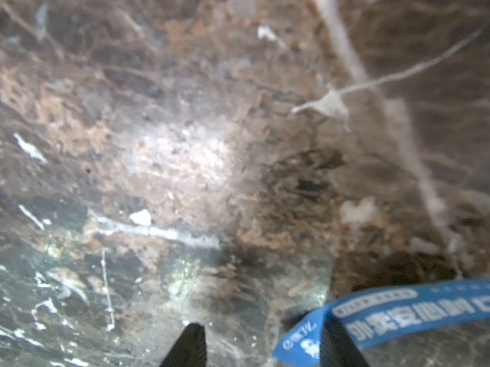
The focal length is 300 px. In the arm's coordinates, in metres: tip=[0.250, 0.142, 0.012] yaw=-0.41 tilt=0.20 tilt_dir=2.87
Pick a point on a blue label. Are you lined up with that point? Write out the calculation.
Blue label: pixel (381, 315)
Going straight down, the gripper lands at: (267, 321)
Gap right in the image: about 0.034 m
Gap up in the image: about 0.015 m
Image right, in the arm's axes = (cos(yaw), sin(yaw)) = (cos(-0.41), sin(-0.41)) = (0.917, -0.399)
Image up, in the arm's axes = (-sin(yaw), cos(yaw)) = (0.399, 0.917)
Move = gap right * image right + gap up * image up = 0.034 * (0.917, -0.399) + 0.015 * (0.399, 0.917) = (0.037, 0.000) m
New position = tip + move = (0.250, 0.142) + (0.037, 0.000) = (0.287, 0.142) m
Distance to move = sqrt(0.037^2 + 0.000^2) = 0.037 m
Lined up (within 0.02 m)? 0.037 >= 0.02, so no
